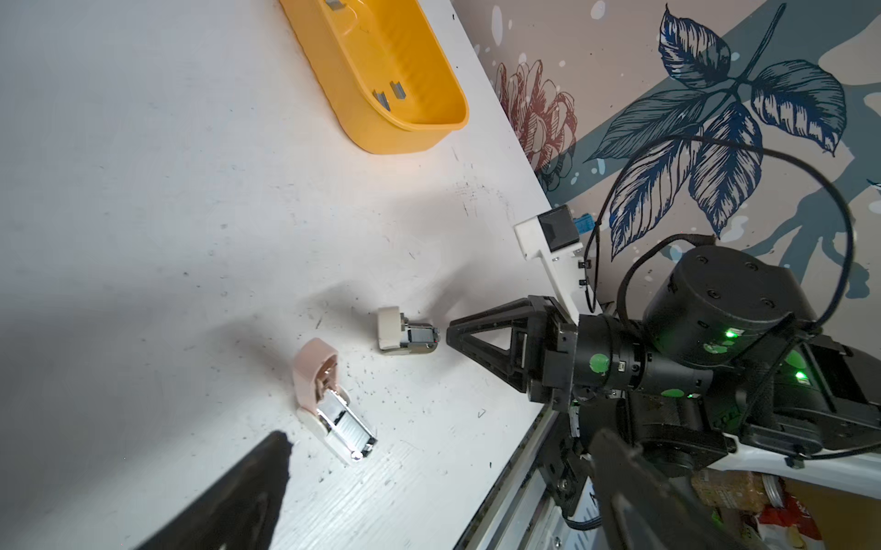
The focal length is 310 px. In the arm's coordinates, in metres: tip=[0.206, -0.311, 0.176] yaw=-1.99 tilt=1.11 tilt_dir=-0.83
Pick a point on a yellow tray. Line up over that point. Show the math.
Yellow tray: pixel (381, 65)
Where the gripper would land: (280, 450)
Offset right in the image ≈ 0.028 m
Offset up in the image ≈ 0.413 m
Image right, in the arm's axes = (cos(yaw), sin(yaw)) = (cos(-1.99), sin(-1.99)) = (-0.407, -0.913)
Image up, in the arm's axes = (-sin(yaw), cos(yaw)) = (0.913, -0.407)
Move = offset right × image right + offset up × image up = 0.028 × (-0.407, -0.913) + 0.413 × (0.913, -0.407) = (0.366, -0.194) m
Target = tip + move = (0.206, -0.311) + (0.366, -0.194) = (0.572, -0.505) m
Distance to move = √(0.366² + (-0.194)²) = 0.414 m
Lined up before moving (within 0.02 m)? 0.414 ≥ 0.02, so no
